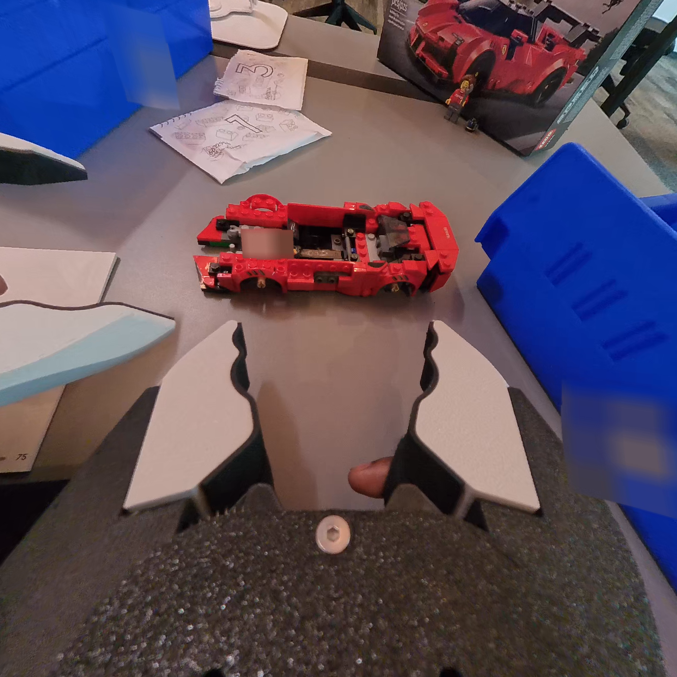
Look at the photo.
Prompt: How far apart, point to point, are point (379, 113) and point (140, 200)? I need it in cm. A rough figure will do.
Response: 28 centimeters.

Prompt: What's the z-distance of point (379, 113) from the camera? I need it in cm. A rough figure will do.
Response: 33 centimeters.

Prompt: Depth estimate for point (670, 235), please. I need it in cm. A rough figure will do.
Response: 11 centimeters.

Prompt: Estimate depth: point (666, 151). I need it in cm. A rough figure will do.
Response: 211 centimeters.

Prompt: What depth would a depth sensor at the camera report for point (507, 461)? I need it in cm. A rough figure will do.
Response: 7 centimeters.

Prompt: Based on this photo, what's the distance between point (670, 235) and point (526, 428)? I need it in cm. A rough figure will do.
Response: 10 centimeters.

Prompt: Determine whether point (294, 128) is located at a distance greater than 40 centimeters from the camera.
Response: Nope.

